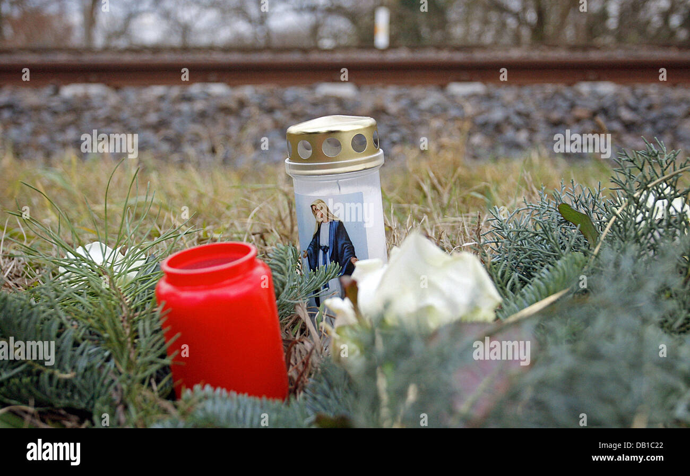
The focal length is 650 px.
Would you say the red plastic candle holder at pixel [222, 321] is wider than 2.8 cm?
yes
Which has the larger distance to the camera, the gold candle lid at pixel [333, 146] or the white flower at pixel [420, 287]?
gold candle lid
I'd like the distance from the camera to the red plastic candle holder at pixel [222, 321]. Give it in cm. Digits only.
38.3
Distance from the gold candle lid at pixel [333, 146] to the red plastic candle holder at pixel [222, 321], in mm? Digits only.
158
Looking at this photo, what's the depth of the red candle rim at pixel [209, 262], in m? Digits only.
0.415
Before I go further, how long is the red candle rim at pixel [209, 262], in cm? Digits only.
5.9
